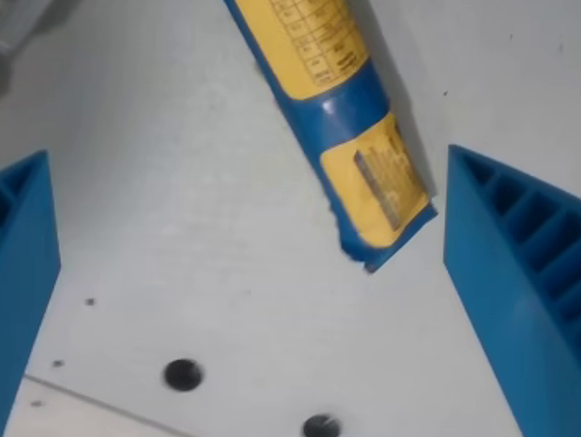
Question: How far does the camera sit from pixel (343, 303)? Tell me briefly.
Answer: Roughly 42.7 centimetres.

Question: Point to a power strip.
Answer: I don't see any power strip in this image.

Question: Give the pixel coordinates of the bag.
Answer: (312, 68)

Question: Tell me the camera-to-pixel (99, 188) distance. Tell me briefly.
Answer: 39.8 centimetres.

